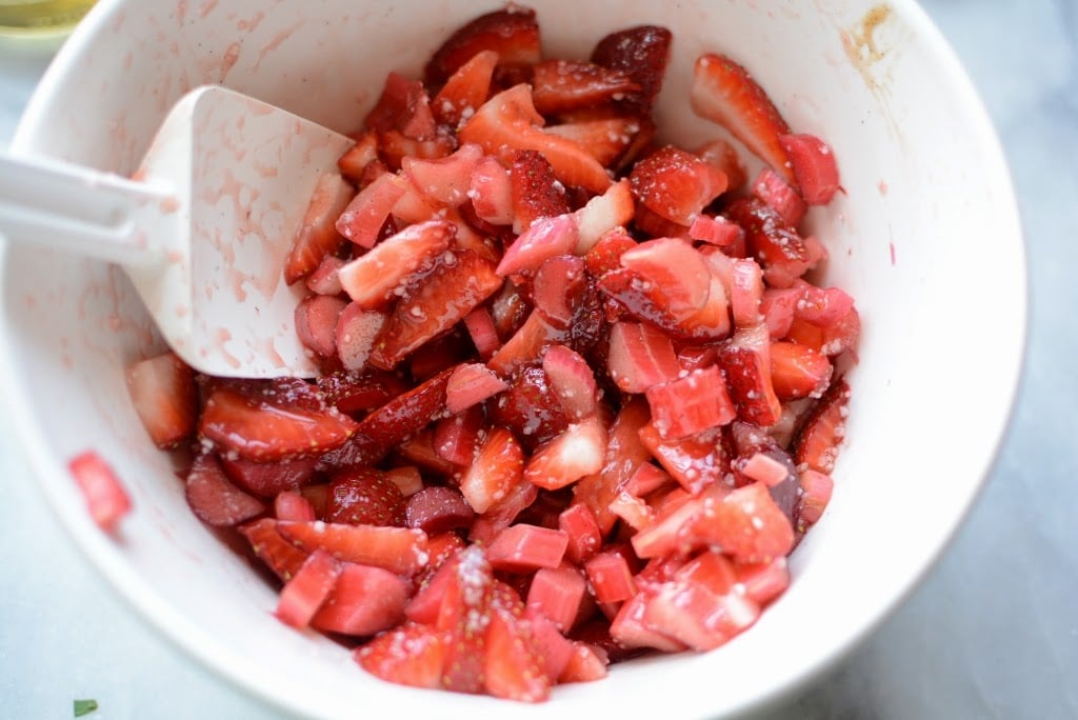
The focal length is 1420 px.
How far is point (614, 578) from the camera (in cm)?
27.6
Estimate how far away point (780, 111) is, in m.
0.31
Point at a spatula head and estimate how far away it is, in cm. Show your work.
Pixel: (232, 231)
Opposite edges: (225, 375), (236, 93)
Span in the image = √((236 − 225)² + (375 − 93)²) = 282 px
Actual span ≈ 5.7 cm
Depth = focal length × actual span ÷ span in the image = 1420 × 5.7 ÷ 282 = 28.7 cm
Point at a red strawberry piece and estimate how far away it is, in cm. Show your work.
Pixel: (526, 134)
Opposite edges: (477, 110), (610, 183)
Span in the image = √((610 − 477)² + (183 − 110)²) = 152 px
Actual span ≈ 3.3 cm
Depth = focal length × actual span ÷ span in the image = 1420 × 3.3 ÷ 152 = 30.8 cm
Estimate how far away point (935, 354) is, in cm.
26.8
